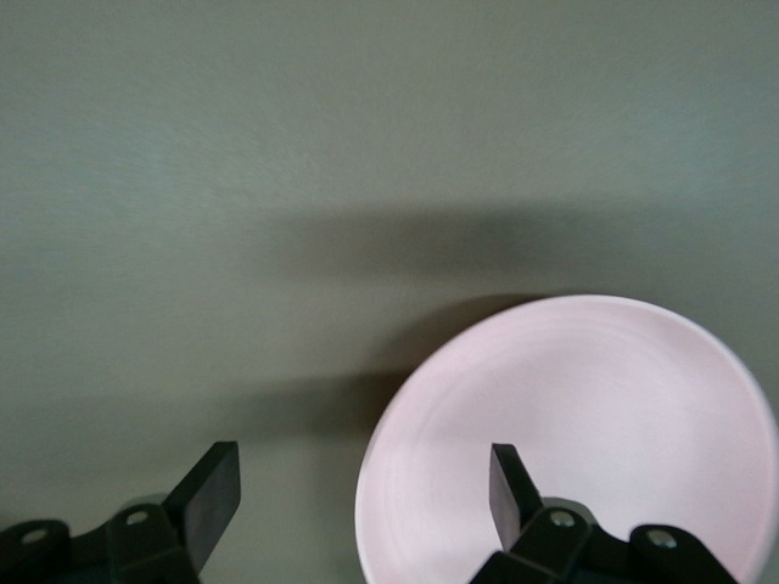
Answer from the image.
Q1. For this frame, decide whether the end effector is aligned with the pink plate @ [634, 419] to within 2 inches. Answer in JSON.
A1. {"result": false}

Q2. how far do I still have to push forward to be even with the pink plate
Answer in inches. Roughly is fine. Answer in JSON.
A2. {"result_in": 3}

